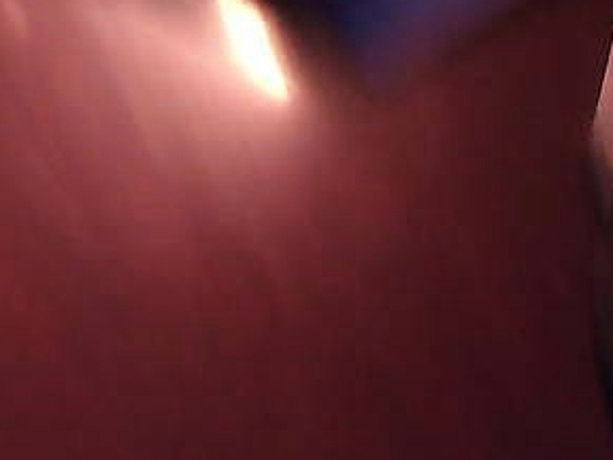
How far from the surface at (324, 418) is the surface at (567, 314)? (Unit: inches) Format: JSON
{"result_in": 3.7}
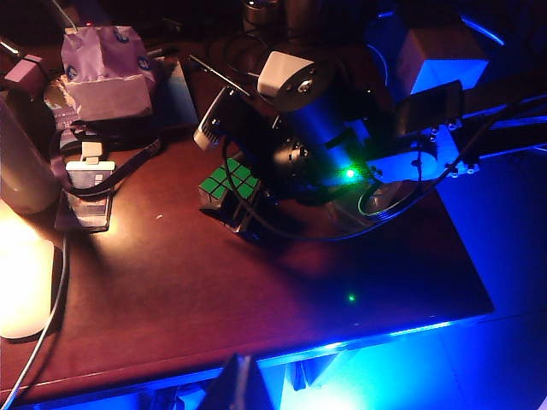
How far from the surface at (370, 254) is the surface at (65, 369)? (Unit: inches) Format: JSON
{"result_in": 14.2}
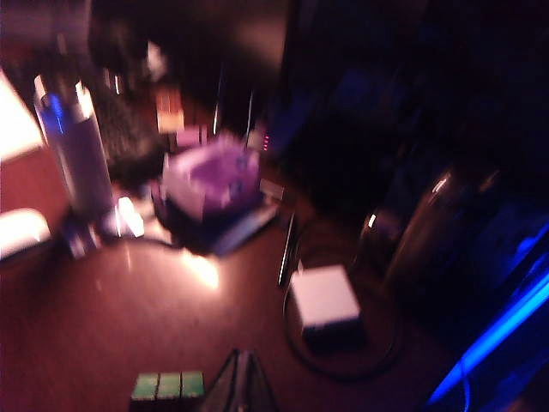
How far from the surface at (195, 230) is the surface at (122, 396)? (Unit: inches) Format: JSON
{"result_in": 9.9}
